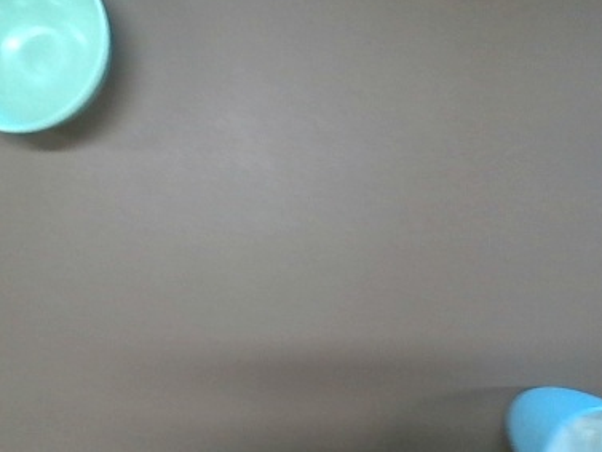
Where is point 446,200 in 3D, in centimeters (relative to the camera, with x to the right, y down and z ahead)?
(11.3, -1.9, 49.8)

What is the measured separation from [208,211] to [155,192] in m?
0.046

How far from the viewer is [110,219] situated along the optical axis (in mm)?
494

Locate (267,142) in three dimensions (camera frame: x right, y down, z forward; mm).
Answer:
(-28, -66, 497)

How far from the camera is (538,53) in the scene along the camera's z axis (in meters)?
0.501

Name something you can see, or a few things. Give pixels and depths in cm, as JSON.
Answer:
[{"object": "green bowl", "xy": [19, 40], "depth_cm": 47.8}]

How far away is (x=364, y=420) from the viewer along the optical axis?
0.494 metres

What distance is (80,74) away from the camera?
0.474 meters

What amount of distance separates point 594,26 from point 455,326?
255 mm

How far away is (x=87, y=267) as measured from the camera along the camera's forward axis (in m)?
0.493

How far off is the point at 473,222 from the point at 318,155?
132mm

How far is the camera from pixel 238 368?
1.619 ft

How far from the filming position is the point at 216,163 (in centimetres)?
49.6

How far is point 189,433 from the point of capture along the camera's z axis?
0.492 metres

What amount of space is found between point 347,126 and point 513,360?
0.225 metres
